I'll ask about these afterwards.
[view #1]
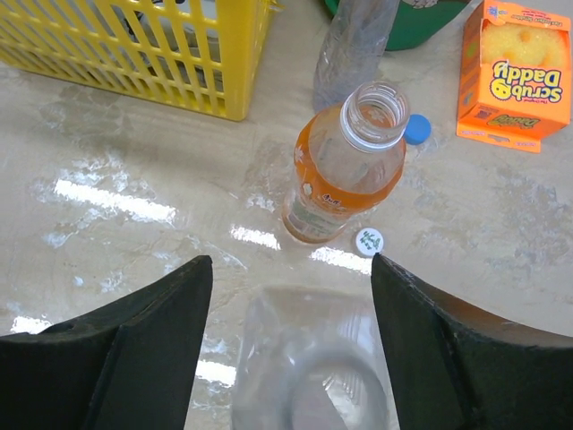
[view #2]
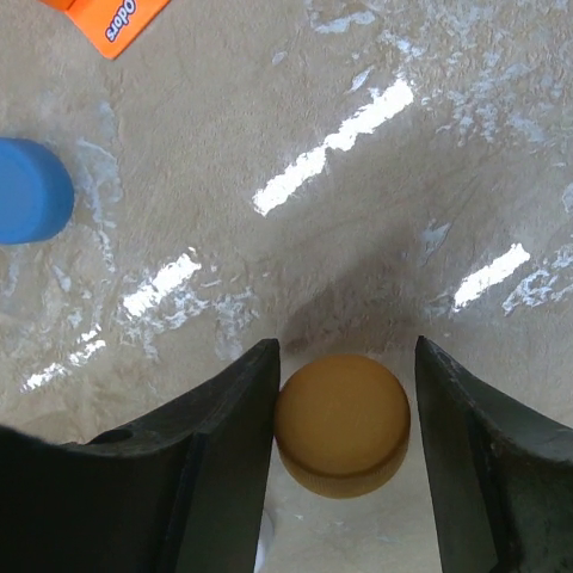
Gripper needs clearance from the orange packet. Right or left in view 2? Right.
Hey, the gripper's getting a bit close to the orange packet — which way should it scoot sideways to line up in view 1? Right.
